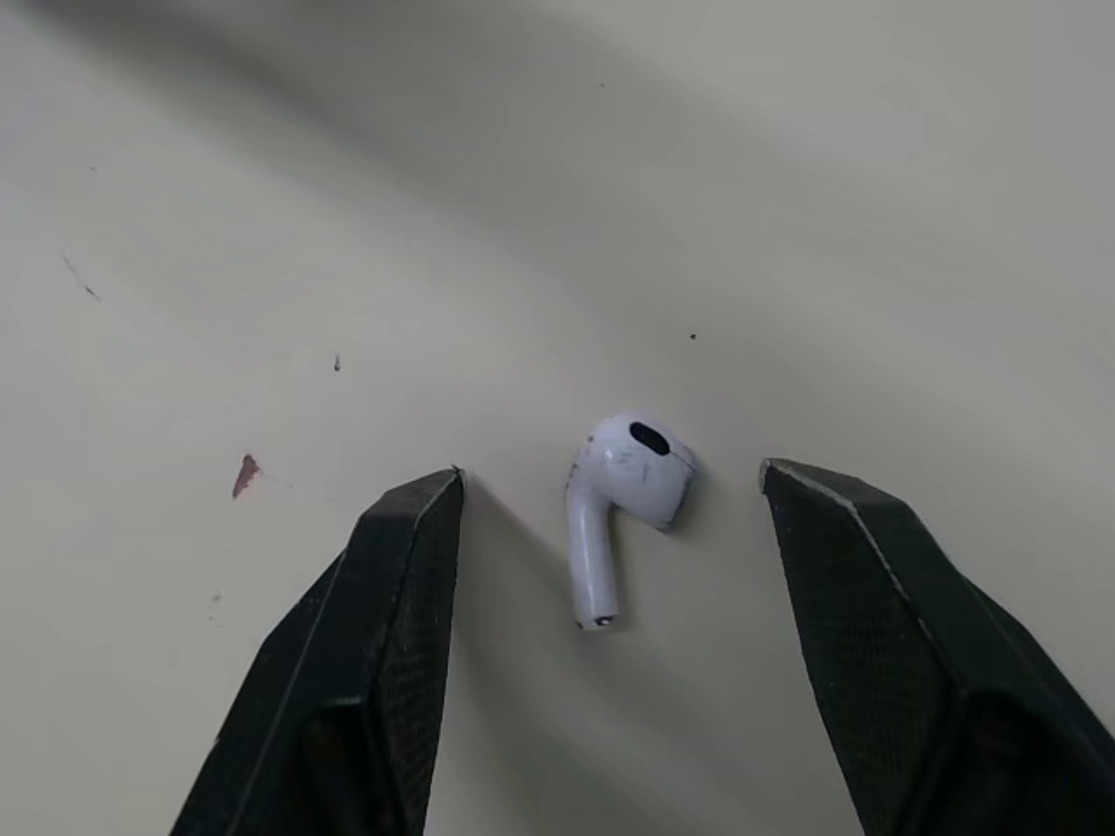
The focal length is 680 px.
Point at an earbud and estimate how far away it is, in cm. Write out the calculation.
Pixel: (626, 476)
Endpoints: (573, 593), (656, 428)
Size in pixels = √((656 − 573)² + (593 − 428)²) = 185 px
Physical size ≈ 2.7 cm
Distance from the camera = focal length × physical size / size in pixels = 680 × 2.7 / 185 = 9.9 cm
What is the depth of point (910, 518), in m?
0.074
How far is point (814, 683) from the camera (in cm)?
8.3
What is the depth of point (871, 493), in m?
0.080
